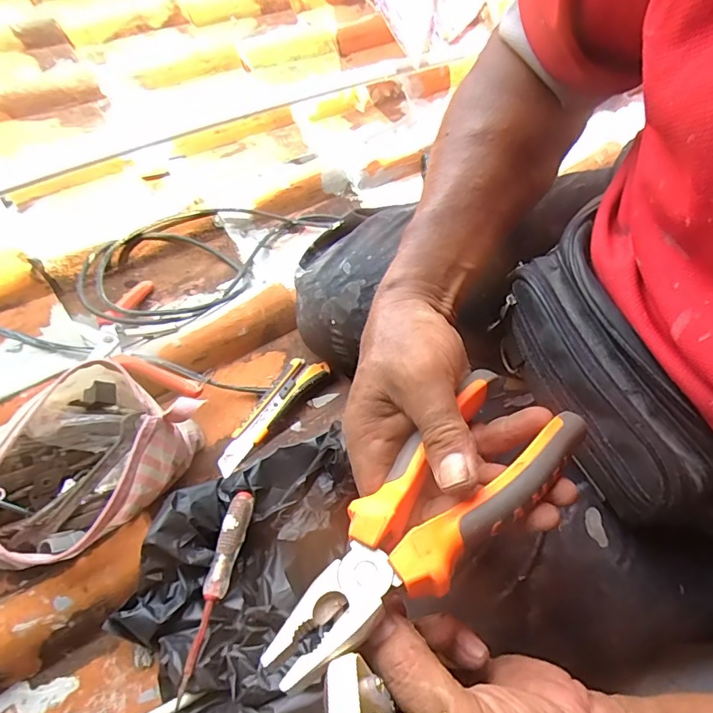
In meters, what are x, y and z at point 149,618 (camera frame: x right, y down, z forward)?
(-0.163, 0.206, 0.376)

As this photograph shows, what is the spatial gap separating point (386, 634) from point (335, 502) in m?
0.189

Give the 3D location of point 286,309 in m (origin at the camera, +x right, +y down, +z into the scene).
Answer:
(-0.082, -0.056, 0.566)

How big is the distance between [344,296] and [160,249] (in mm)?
293

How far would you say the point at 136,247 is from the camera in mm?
601

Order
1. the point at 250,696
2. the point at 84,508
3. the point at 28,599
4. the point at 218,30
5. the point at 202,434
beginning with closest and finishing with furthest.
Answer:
the point at 250,696 < the point at 28,599 < the point at 84,508 < the point at 202,434 < the point at 218,30

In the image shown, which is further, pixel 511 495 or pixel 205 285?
pixel 205 285

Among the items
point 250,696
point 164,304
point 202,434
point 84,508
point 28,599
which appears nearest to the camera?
point 250,696

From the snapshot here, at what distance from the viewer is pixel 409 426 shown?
265mm

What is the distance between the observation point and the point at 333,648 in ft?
0.645

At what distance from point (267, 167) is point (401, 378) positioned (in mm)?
607

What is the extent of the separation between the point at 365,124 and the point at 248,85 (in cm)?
23.1

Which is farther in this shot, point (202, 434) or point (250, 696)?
point (202, 434)

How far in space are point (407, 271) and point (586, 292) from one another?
112mm

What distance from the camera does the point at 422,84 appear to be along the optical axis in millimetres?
909

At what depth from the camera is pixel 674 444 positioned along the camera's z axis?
28.0 centimetres

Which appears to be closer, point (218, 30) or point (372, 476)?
point (372, 476)

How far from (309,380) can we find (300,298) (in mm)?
94

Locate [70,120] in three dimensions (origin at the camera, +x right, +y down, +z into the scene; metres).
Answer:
(-0.447, -0.369, 0.754)

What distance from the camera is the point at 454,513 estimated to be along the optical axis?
0.226 meters

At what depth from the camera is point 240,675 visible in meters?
0.340

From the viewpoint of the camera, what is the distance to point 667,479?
0.875ft

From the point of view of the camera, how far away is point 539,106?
1.078 ft
